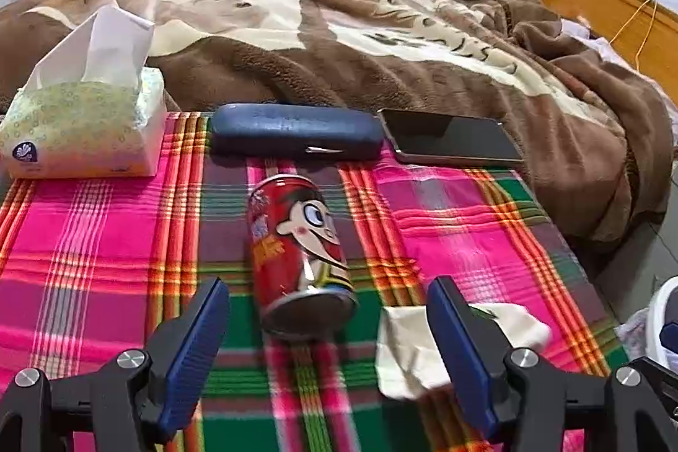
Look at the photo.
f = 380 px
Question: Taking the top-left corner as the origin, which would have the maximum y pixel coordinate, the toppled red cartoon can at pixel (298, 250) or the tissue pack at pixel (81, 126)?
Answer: The toppled red cartoon can

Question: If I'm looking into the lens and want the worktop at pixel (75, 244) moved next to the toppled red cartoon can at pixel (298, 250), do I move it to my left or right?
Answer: Left

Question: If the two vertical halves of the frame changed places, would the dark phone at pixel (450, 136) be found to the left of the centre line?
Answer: Yes

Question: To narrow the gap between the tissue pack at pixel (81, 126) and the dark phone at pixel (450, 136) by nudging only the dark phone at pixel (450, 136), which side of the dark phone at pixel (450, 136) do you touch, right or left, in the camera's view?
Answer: Right

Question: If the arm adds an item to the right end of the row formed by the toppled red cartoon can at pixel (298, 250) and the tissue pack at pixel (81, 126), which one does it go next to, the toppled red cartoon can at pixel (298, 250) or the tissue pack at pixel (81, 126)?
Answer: The toppled red cartoon can

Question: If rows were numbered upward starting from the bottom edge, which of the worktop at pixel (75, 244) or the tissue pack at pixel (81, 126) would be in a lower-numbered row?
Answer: The worktop

